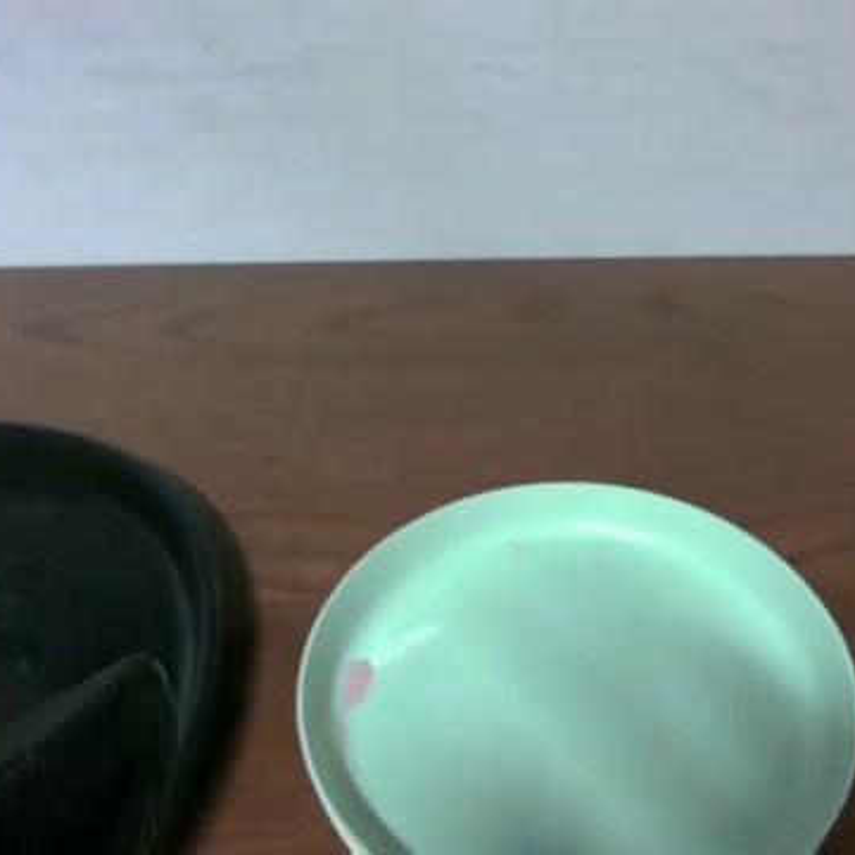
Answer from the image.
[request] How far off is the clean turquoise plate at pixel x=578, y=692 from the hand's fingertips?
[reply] The gap between the jaw tips and the clean turquoise plate is about 19.9 cm.
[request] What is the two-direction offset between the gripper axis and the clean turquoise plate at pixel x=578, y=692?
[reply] The in-plane displacement from the gripper axis to the clean turquoise plate at pixel x=578, y=692 amounts to 1.6 cm right and 13.5 cm down.
